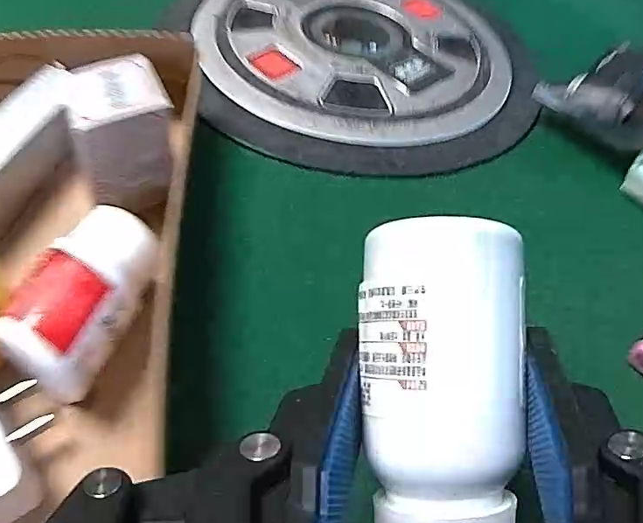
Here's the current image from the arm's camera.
Question: Check the photo: how much farther is the cardboard box at column 8, row 70 than the white bottle at column 441, row 359, in centimeters? A rough figure will do.
Answer: 11 cm

Question: Check the photo: how much farther is the spot at pixel column 203, row 248 than the red-labelled bottle at column 73, row 302, in centimeters? A rough figure will do.
Answer: 6 cm

Question: Check the photo: how much farther is the green table at column 288, row 262 than the spot at pixel column 277, row 511, in centimeters? A rough figure will do.
Answer: 13 cm

Question: Check the photo: how much farther is the dark pouch at column 613, row 96 than the spot at pixel column 147, row 362, in centimeters? A rough figure will do.
Answer: 8 cm

